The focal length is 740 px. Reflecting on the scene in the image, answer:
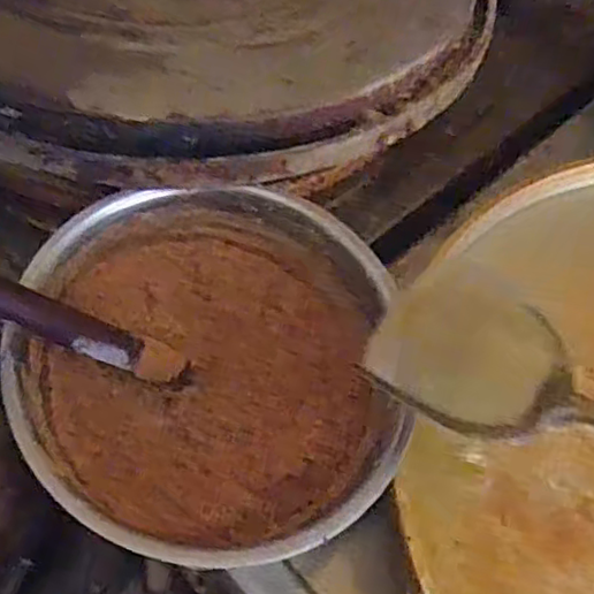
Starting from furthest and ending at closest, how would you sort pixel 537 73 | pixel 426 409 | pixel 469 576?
pixel 537 73
pixel 469 576
pixel 426 409

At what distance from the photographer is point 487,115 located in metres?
0.799

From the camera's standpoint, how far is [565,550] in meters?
0.510

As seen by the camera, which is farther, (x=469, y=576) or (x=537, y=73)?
(x=537, y=73)

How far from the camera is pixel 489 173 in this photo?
76.3cm

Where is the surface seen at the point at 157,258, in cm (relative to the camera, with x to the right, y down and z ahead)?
(-11.1, -3.1, 57.5)

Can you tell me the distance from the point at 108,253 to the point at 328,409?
20.1 centimetres

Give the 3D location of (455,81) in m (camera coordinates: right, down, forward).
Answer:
(0.134, -0.185, 0.641)

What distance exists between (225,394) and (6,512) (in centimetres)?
33.1

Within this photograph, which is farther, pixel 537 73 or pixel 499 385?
pixel 537 73

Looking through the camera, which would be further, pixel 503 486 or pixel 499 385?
pixel 503 486

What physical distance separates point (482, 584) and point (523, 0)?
0.661 m

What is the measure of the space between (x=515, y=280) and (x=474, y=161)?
16.4cm

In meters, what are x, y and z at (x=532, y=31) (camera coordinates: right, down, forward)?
(0.263, -0.300, 0.854)

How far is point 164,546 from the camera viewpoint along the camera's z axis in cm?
44.5

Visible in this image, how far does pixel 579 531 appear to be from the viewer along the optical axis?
1.699ft

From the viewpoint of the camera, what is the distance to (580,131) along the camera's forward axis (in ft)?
2.651

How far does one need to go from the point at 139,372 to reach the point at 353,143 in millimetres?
242

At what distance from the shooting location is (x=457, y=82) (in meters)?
0.645

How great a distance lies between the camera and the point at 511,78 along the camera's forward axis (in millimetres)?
826

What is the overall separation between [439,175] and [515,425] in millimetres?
367

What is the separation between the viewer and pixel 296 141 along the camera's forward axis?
0.552m

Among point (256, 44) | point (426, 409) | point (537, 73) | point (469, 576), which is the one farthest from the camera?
point (537, 73)
